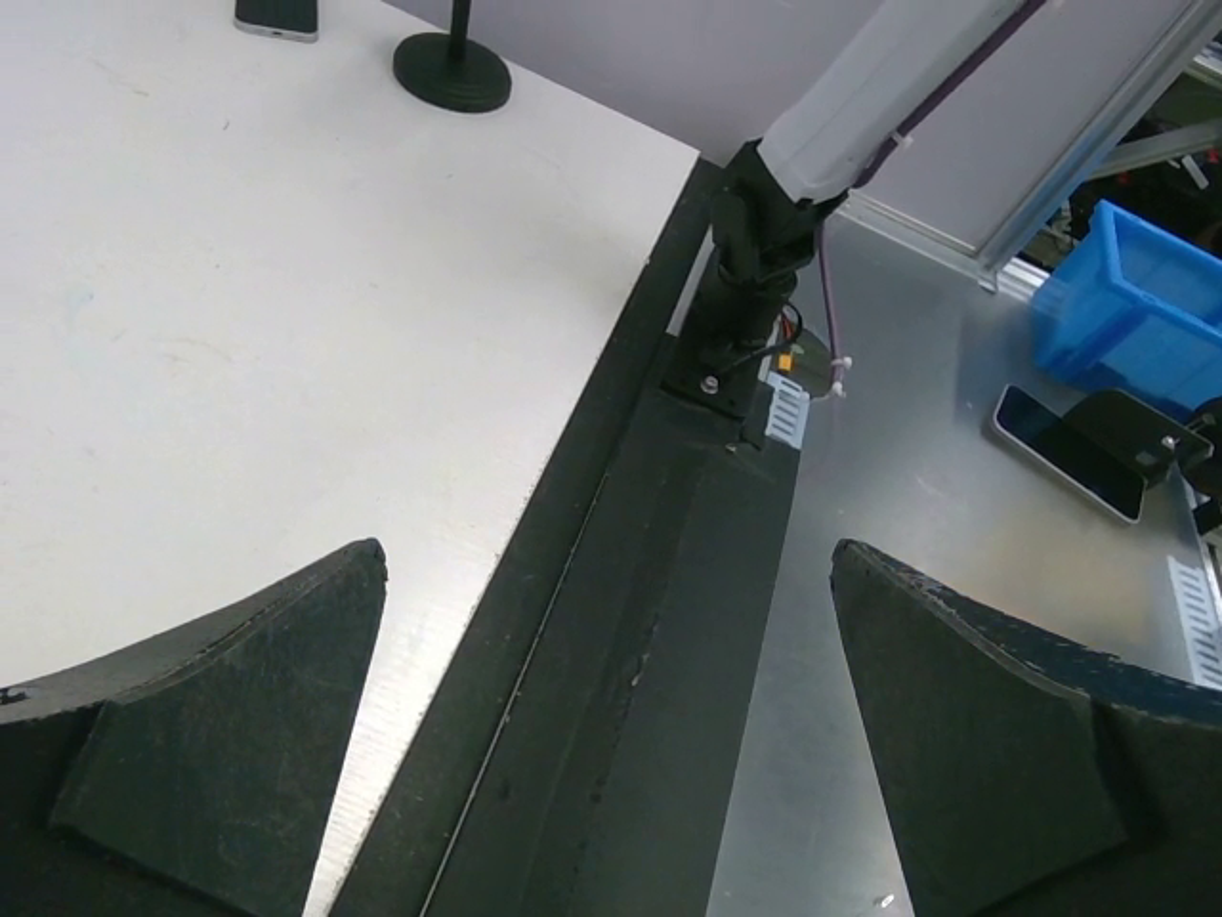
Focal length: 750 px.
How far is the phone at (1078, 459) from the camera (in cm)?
65.0
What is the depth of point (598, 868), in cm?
36.2
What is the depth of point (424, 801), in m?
0.359
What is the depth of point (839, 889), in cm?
39.3
